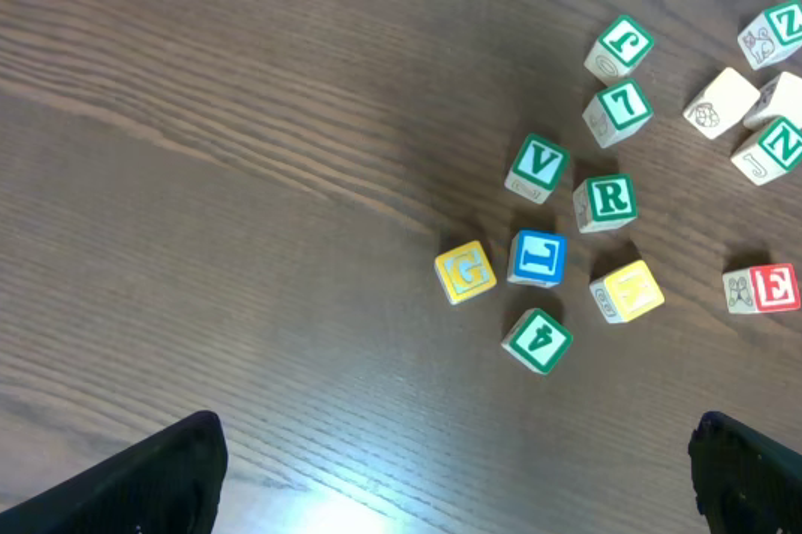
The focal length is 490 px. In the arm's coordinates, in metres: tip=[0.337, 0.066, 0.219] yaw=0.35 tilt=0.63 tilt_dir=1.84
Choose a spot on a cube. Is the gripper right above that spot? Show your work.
Cube: at (537, 341)
Where the gripper would land: (428, 381)
Offset right in the image: about 0.065 m
Offset up in the image: about 0.025 m
Image right, in the arm's axes = (cos(yaw), sin(yaw)) = (cos(0.35), sin(0.35)) = (0.939, 0.343)
Image up, in the arm's axes = (-sin(yaw), cos(yaw)) = (-0.343, 0.939)
Move = offset right * image right + offset up * image up = 0.065 * (0.939, 0.343) + 0.025 * (-0.343, 0.939) = (0.052, 0.046) m
Goal = tip + move = (0.337, 0.066) + (0.052, 0.046) = (0.389, 0.112) m
Distance to move = sqrt(0.052^2 + 0.046^2) = 0.069 m
Lined up (within 0.02 m)? 0.069 >= 0.02, so no
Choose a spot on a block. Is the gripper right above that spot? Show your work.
Block: at (717, 106)
Where the gripper would land: (428, 381)
Offset right in the image: about 0.188 m
Offset up in the image: about 0.184 m
Image right, in the arm's axes = (cos(yaw), sin(yaw)) = (cos(0.35), sin(0.35)) = (0.939, 0.343)
Image up, in the arm's axes = (-sin(yaw), cos(yaw)) = (-0.343, 0.939)
Move = offset right * image right + offset up * image up = 0.188 * (0.939, 0.343) + 0.184 * (-0.343, 0.939) = (0.113, 0.237) m
Goal = tip + move = (0.337, 0.066) + (0.113, 0.237) = (0.450, 0.303) m
Distance to move = sqrt(0.113^2 + 0.237^2) = 0.263 m
Lined up (within 0.02 m)? 0.263 >= 0.02, so no
